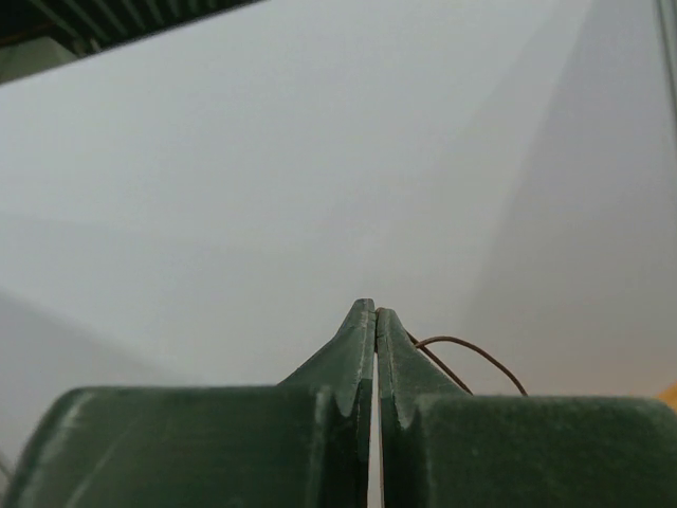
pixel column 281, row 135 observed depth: 62 cm
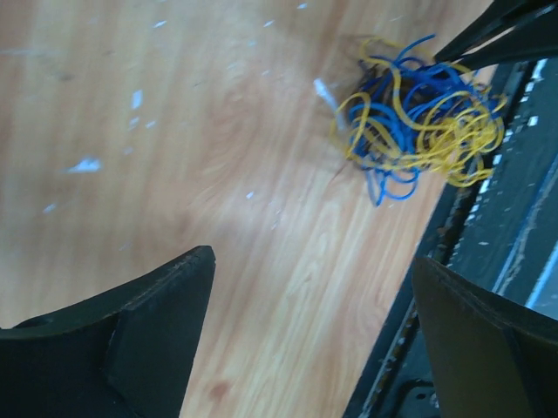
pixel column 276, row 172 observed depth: 23 cm
